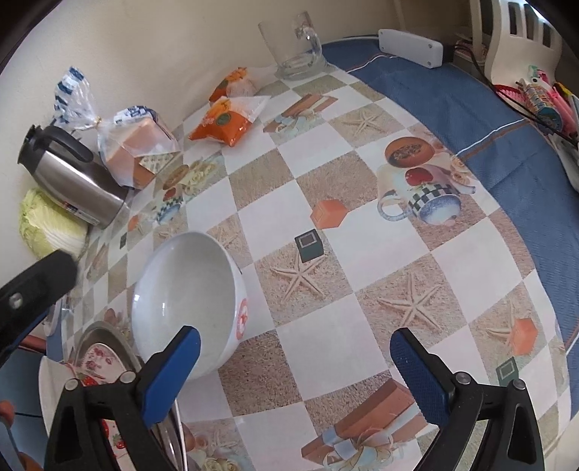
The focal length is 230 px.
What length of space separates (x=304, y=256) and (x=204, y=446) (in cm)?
20.8

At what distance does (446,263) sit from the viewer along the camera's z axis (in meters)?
0.143

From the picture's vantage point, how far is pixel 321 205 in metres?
0.203

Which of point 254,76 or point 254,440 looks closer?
point 254,440

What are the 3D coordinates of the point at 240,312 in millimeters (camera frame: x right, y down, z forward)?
(-30, 46, 133)

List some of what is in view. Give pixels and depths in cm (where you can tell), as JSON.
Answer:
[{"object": "dish", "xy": [97, 330]}, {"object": "plate", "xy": [98, 357]}, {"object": "bowl", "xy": [186, 296], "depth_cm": 18.5}]

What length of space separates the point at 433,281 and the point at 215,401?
20.6cm

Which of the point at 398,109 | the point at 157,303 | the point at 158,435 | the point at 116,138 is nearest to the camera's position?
the point at 158,435

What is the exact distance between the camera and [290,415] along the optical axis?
0.446ft

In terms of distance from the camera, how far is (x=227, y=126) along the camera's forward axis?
26.9cm

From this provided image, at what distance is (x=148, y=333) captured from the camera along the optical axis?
0.523 feet

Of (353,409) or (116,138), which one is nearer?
(353,409)

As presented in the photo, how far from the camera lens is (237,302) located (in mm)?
132

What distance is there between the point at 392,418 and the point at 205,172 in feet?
1.087

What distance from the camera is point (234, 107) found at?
27.2 centimetres

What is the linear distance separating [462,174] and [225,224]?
241mm

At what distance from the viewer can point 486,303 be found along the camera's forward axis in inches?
4.67

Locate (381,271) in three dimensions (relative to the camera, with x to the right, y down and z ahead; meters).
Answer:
(0.068, 0.025, 0.161)
